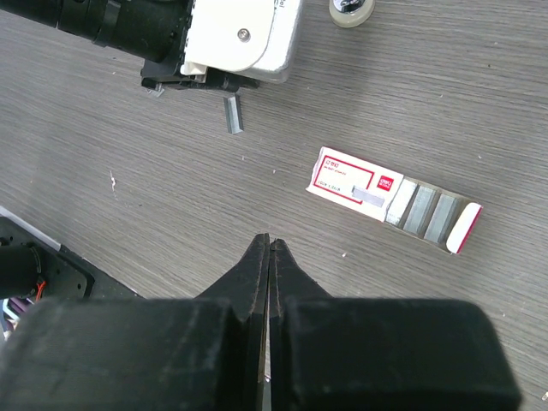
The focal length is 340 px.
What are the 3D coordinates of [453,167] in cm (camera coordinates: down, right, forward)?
(-2.8, 13.1, 24.4)

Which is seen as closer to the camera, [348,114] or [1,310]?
[348,114]

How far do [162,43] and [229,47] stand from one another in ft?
0.25

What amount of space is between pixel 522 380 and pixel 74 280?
1.406 feet

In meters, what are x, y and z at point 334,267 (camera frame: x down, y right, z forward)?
(0.051, 0.048, 0.276)

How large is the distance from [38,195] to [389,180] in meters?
0.43

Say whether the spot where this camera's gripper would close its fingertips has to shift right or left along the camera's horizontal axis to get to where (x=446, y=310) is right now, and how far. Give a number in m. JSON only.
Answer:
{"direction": "right", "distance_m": 0.020}

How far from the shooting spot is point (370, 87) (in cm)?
27.0

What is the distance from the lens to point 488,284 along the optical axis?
9.16 inches

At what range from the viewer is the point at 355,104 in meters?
0.27

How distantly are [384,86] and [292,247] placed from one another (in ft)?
0.50

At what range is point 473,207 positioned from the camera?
22.8cm

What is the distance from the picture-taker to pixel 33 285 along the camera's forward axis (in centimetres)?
39.5

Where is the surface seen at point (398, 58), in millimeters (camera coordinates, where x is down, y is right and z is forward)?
(-115, 97, 262)

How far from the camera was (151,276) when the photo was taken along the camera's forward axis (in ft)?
1.15

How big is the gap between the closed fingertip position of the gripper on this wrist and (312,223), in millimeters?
139

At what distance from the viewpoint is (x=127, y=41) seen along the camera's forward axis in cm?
18.8

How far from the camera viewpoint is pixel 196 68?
0.18 metres

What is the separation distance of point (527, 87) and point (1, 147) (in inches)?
23.82

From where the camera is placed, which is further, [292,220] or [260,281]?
[292,220]

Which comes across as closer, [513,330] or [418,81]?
[513,330]

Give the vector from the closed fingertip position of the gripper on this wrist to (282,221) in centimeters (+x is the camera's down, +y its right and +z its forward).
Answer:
(-0.4, 0.9, 14.6)

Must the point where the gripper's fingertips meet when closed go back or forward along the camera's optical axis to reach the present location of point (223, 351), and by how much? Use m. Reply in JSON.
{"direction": "back", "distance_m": 0.107}

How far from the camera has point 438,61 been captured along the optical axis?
0.25 metres

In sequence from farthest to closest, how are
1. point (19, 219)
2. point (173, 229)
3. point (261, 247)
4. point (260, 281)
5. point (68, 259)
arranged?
point (19, 219)
point (68, 259)
point (173, 229)
point (261, 247)
point (260, 281)

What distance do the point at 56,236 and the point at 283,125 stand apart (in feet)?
1.05

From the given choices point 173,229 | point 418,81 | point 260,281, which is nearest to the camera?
point 260,281
